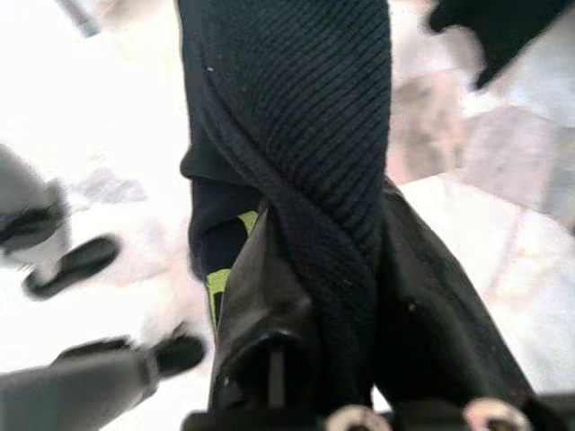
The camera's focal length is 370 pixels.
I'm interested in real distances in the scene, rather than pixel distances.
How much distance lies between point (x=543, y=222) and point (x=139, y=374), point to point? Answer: 979 mm
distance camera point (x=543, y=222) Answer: 920 mm
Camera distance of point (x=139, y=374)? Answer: 407 mm
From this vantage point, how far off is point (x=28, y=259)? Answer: 474 mm
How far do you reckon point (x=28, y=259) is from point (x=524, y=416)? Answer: 564 mm
